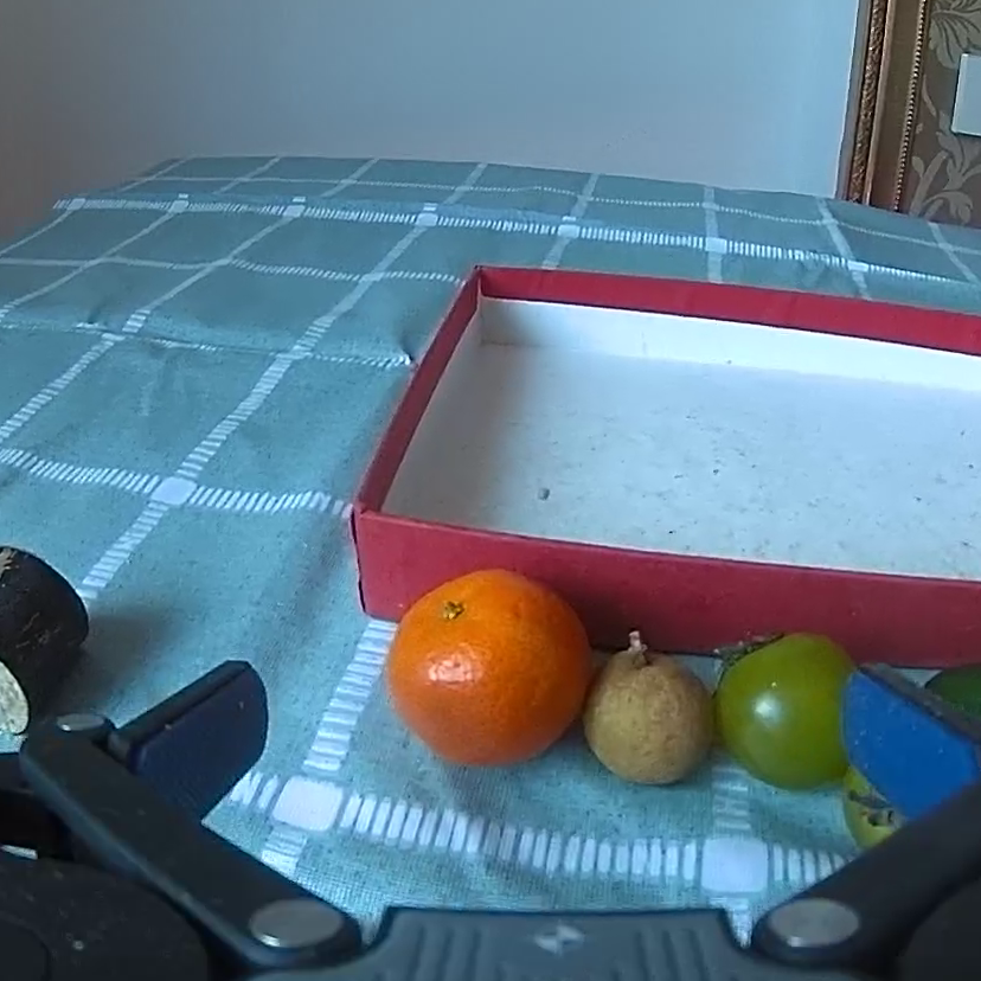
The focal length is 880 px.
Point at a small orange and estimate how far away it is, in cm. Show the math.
Location: (487, 669)
Endpoints: (419, 737), (559, 597)
Span in pixels = sqrt((559 - 419)^2 + (737 - 597)^2) = 198 px
True span: about 4.0 cm
Depth = focal length * true span / span in pixels = 880 * 4.0 / 198 = 17.8 cm
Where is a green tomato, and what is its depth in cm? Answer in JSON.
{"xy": [776, 697], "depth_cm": 16.9}
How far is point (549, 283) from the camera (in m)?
0.356
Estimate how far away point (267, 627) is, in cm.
21.2
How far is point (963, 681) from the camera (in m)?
0.181
